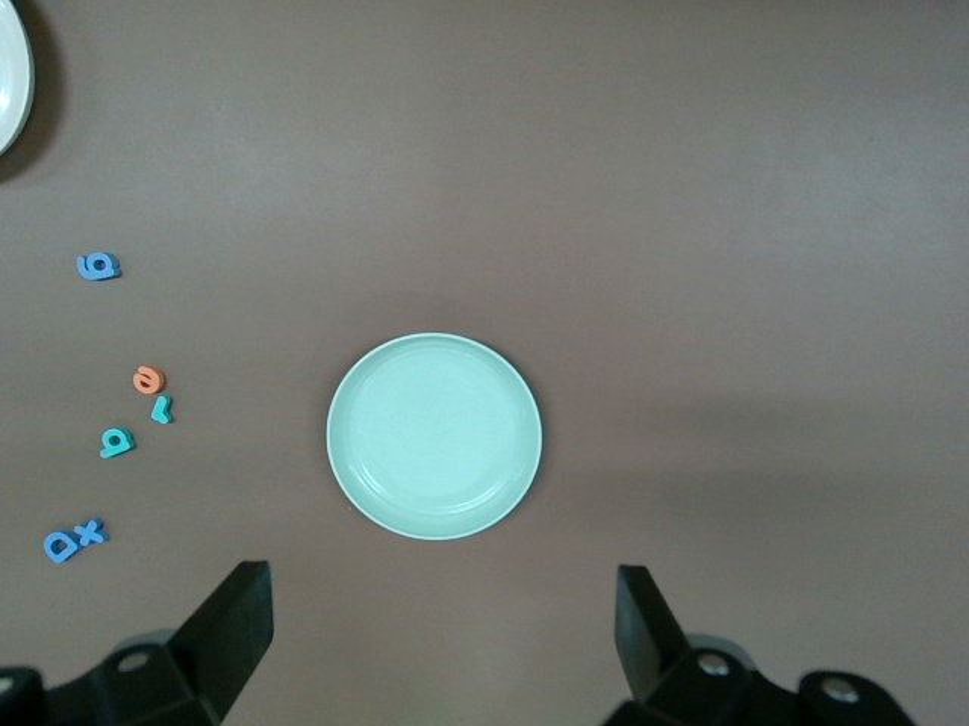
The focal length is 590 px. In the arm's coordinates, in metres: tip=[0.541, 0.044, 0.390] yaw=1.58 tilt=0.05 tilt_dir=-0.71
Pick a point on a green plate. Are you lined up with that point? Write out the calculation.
Green plate: at (432, 424)
Spot straight below the gripper: (484, 367)
Offset right in the picture ≈ -0.052 m
Offset up in the picture ≈ -0.055 m
Picture right, in the arm's axes = (cos(yaw), sin(yaw)) = (cos(1.58), sin(1.58)) = (-0.009, 1.000)
Picture up, in the arm's axes = (-sin(yaw), cos(yaw)) = (-1.000, -0.009)
Move = offset right * picture right + offset up * picture up = -0.052 * (-0.009, 1.000) + (-0.055) * (-1.000, -0.009) = (0.055, -0.052) m
New position = tip + move = (0.541, 0.044) + (0.055, -0.052) = (0.596, -0.008) m
Length of the move = sqrt(0.055^2 + (-0.052)^2) = 0.076 m
Lined up (within 0.02 m)? 0.076 >= 0.02, so no
